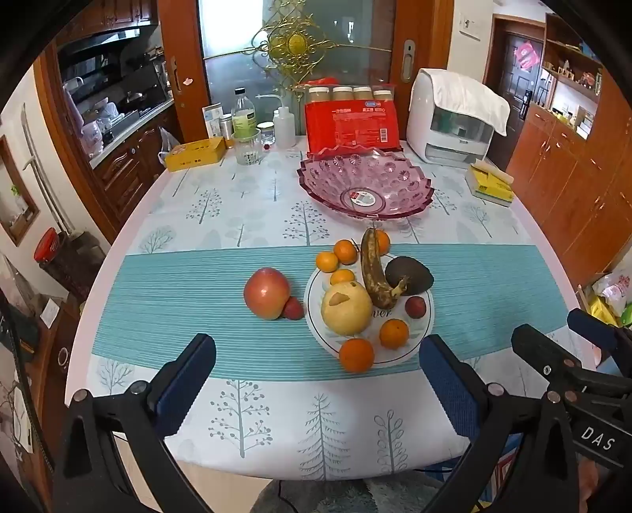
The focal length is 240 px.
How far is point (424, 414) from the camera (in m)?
0.252
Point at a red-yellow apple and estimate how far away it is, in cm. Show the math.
Pixel: (267, 292)
Opposite edges: (255, 314), (277, 270)
Size in the image = √((277 − 255)² + (314 − 270)²) = 49 px
Actual size ≈ 6.5 cm
Depth = focal length × actual size / size in the image = 240 × 6.5 / 49 = 31.8 cm
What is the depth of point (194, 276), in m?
0.387
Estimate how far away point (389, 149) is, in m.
0.669
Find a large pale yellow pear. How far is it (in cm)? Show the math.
Pixel: (346, 308)
Opposite edges: (347, 280), (347, 336)
Size in the image = 336 − 280 = 56 px
Actual size ≈ 7.1 cm
Depth = focal length × actual size / size in the image = 240 × 7.1 / 56 = 30.4 cm
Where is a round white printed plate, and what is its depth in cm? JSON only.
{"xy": [425, 328], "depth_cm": 32.9}
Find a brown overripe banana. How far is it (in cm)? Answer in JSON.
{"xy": [373, 272], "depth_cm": 35.1}
